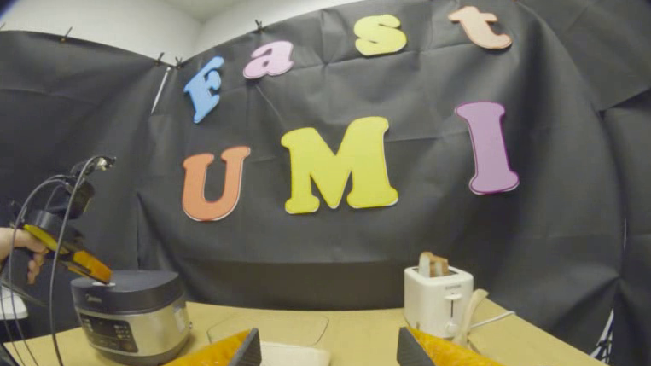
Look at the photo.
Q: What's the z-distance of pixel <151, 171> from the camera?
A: 106.6 cm.
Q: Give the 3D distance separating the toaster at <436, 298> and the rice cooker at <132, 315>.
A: 58.0 cm.
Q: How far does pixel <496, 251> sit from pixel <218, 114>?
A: 113.1 cm.
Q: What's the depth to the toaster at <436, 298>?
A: 48.2 cm.
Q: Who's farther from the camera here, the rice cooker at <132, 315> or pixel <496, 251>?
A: Pixel <496, 251>.
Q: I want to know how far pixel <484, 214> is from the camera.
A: 69.5 cm.
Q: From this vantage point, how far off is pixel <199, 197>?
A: 99.3 cm.
